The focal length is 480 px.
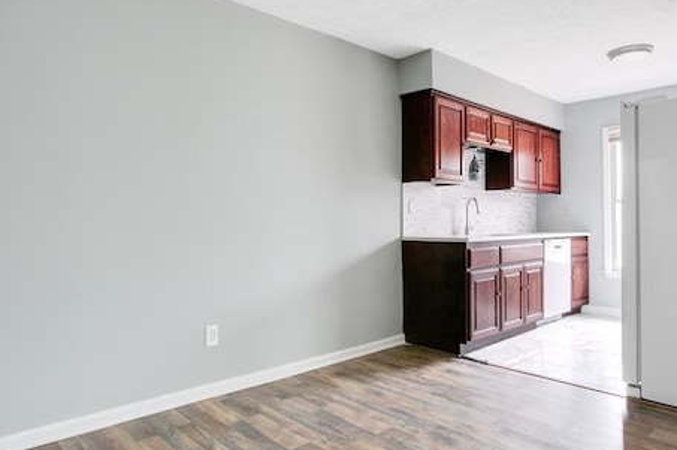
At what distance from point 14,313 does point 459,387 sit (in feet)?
8.07

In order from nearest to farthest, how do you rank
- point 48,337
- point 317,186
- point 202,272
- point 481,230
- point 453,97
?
point 48,337 < point 202,272 < point 317,186 < point 453,97 < point 481,230

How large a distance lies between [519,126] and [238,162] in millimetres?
3316

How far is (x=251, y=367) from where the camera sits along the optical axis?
3094 millimetres

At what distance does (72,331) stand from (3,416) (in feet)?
1.45

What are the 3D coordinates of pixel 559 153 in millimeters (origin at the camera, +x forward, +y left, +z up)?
(5809, -2656, 865)

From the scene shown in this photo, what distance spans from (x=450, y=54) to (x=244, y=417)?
319 cm

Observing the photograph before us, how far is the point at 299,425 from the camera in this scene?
2.49 metres

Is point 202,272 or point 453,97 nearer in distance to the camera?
point 202,272

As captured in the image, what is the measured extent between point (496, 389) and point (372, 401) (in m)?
0.80

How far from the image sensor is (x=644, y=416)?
8.47ft

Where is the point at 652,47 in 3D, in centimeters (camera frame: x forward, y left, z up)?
(380, -247, 140)

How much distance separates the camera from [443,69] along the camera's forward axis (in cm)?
399

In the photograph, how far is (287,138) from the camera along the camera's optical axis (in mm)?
3289

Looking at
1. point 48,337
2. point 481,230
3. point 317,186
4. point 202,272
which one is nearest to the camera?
point 48,337

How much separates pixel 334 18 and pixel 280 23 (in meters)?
0.37

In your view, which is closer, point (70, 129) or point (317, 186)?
point (70, 129)

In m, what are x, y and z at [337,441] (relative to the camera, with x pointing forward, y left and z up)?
(2.30, 0.01, -1.03)

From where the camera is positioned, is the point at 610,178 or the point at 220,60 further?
the point at 610,178

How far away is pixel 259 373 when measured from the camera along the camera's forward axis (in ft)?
10.2

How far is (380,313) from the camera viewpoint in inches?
156

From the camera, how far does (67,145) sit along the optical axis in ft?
7.72

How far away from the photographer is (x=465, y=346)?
3757 millimetres
